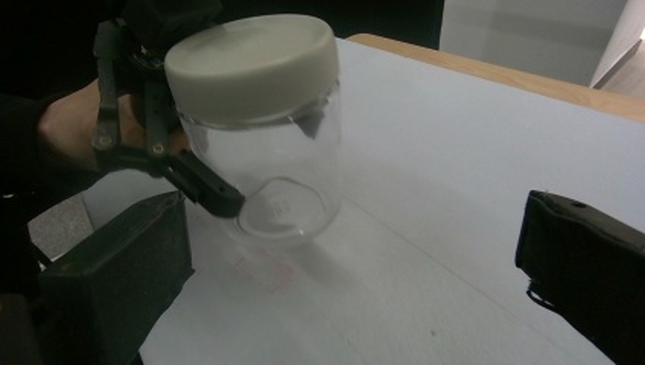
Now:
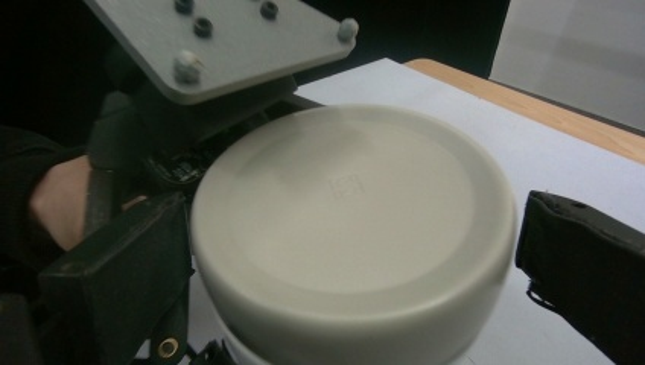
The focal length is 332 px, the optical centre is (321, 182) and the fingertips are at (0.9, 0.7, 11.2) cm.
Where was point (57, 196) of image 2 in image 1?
[61, 116]
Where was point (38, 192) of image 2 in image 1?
[44, 120]
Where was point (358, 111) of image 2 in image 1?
[265, 19]
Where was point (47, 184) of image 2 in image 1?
[50, 113]
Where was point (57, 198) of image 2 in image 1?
[61, 117]
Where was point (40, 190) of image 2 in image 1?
[45, 118]
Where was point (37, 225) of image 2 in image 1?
[46, 142]
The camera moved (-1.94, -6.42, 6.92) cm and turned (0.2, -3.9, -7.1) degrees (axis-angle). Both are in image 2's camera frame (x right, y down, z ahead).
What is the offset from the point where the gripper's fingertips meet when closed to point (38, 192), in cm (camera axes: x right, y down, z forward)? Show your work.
In image 1: (44, 120)
Lens distortion: small
With the camera's turn undone = (44, 120) rotated by (-0.2, 3.9, 7.1) degrees = (89, 94)
Shift in y = 94 − 192 = -98 px
Pixels from centre = 94 − 182 = -88 px
Depth = (focal length × move down − pixels from centre × move ahead) / shift = (332 × (-6.42) − (-88) × 6.92) / (-98) = (-2131.44 − (-608.96)) / (-98) = -1522.48 / (-98) = 15.5 cm
Right of the camera ≈ -13.4 cm
Down from the camera ≈ 0.5 cm
From the fingertips = (right, down, depth) − fingertips = (-13.4, 0.5, 15.5) − (0.9, 0.7, 11.2) = (-14.3, -0.2, 4.3) cm
Would the fingertips close on that exact spot? no
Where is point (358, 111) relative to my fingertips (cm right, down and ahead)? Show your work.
In image 1: (265, 19)
Lens distortion: small
With the camera's turn undone = (265, 19) rotated by (-0.2, 3.9, 7.1) degrees = (308, 17)
Shift in y = 17 − 111 = -94 px
Pixels from centre = 17 − 182 = -165 px
Depth = (focal length × move down − pixels from centre × move ahead) / shift = (332 × (-6.42) − (-165) × 6.92) / (-94) = (-2131.44 − (-1141.8)) / (-94) = -989.64 / (-94) = 10.5 cm
Right of the camera = (x − centre x) × depth / focal length = (358 − 321) × 10.5 / 332 = 1.2 cm
Down from the camera = (y − centre y) × depth / focal length = (111 − 182) × 10.5 / 332 = -2.2 cm
From the fingertips = (right, down, depth) − fingertips = (1.2, -2.2, 10.5) − (0.9, 0.7, 11.2) = (0.3, -2.9, -0.7) cm
Would the fingertips close on that exact spot? no
